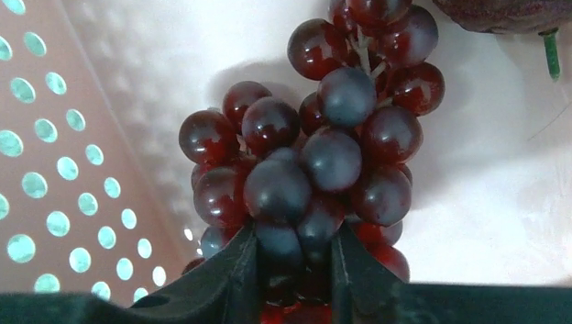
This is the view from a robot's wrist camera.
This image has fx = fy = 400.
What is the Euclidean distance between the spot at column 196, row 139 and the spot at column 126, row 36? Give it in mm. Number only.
61

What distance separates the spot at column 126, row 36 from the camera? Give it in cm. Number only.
16.9

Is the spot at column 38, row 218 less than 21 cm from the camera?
Yes

